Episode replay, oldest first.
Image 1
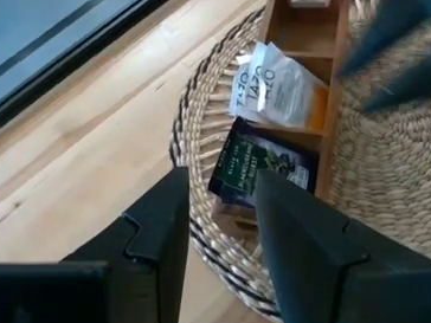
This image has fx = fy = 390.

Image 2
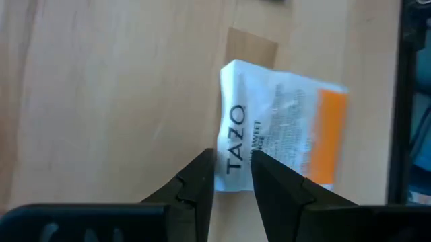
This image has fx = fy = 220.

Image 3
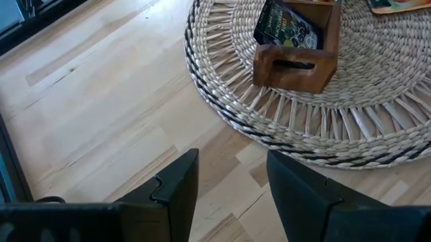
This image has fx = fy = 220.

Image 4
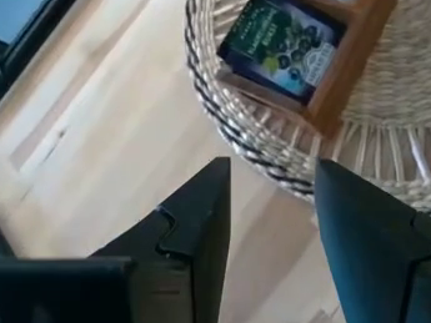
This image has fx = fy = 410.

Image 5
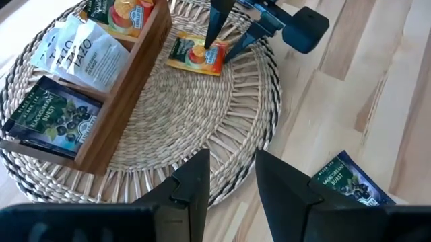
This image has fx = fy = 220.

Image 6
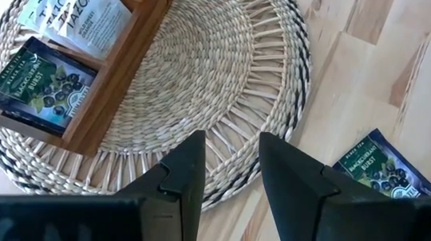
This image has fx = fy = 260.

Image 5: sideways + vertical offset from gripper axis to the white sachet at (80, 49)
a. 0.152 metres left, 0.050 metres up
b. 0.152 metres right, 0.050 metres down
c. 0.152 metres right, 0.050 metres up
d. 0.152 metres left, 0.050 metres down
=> a. 0.152 metres left, 0.050 metres up
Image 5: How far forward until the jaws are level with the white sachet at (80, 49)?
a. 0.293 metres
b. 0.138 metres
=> b. 0.138 metres
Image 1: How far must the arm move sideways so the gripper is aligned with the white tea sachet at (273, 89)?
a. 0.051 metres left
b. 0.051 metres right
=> b. 0.051 metres right
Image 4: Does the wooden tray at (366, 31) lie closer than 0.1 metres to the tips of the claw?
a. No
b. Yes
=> a. No
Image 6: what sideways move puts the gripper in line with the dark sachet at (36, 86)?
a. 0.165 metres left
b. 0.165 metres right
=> a. 0.165 metres left
